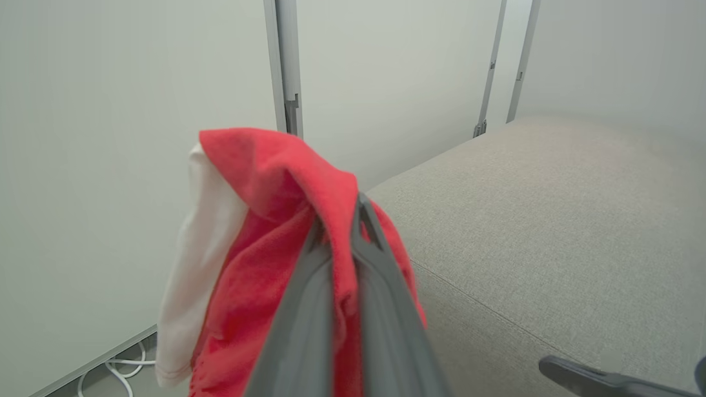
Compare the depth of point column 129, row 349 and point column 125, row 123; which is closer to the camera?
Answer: Point column 125, row 123.
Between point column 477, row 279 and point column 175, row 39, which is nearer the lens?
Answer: Point column 477, row 279.
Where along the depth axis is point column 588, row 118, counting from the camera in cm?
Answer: 107.1 centimetres.
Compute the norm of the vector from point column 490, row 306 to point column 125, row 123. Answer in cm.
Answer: 62.5 centimetres.
